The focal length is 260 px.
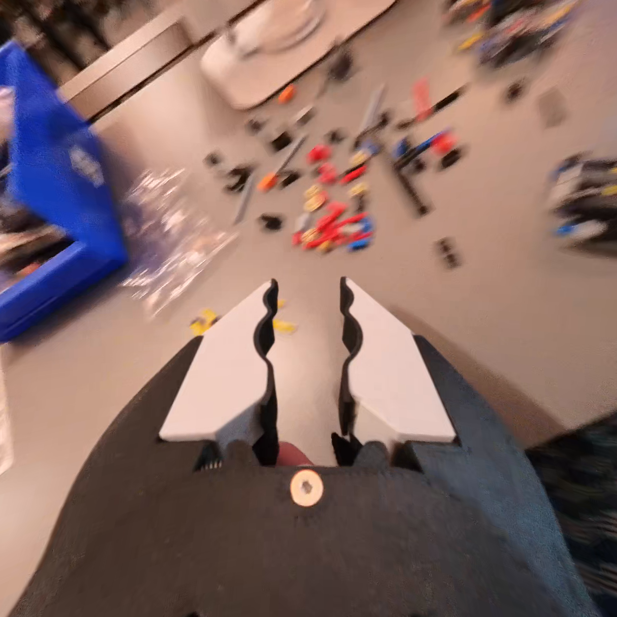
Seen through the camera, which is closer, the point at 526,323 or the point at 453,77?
the point at 526,323

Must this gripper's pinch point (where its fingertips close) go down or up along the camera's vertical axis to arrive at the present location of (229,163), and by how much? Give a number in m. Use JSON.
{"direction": "up", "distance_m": 0.144}

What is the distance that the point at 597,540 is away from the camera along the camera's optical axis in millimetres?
118

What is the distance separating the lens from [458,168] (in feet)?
0.675

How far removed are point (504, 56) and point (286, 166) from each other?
0.206 metres

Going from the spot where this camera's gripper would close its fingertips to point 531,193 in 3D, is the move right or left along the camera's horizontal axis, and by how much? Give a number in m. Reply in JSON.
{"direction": "right", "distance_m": 0.158}

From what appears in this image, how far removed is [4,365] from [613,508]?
0.510 meters

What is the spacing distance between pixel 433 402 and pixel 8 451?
390mm

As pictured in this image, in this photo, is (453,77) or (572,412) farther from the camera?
(453,77)

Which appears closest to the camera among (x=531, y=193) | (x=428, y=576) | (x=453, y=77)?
(x=428, y=576)

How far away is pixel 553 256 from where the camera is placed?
16.8 centimetres

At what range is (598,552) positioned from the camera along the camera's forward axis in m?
0.116

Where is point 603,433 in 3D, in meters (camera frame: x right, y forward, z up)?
(0.156, 0.137, -0.067)

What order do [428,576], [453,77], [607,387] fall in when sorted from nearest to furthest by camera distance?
[428,576] < [607,387] < [453,77]

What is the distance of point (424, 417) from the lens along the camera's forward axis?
66mm

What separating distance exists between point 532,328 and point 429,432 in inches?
5.79

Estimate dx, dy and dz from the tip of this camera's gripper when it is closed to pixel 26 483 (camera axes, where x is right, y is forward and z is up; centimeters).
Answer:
(-25.6, 8.3, -17.5)

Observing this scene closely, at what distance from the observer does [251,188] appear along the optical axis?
0.865 feet

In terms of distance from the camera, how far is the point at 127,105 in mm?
383

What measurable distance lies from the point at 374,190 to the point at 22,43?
16.631ft

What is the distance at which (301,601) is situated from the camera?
0.122 ft

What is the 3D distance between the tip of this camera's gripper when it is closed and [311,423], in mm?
100

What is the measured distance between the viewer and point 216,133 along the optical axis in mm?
306

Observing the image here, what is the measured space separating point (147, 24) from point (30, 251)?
482mm

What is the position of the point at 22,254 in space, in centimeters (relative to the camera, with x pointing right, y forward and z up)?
(-27.0, 24.4, 5.1)

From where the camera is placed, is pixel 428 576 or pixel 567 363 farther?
pixel 567 363

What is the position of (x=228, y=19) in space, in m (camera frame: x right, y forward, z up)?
(-0.117, 0.377, 0.421)
